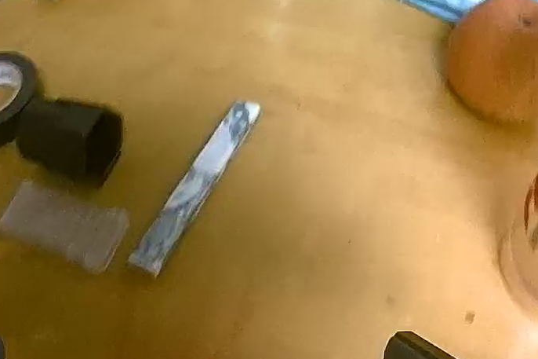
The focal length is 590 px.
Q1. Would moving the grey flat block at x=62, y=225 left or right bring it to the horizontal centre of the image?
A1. right

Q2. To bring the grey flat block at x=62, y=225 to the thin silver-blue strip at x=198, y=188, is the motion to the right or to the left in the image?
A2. right

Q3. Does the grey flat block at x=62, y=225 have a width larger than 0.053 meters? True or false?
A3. False

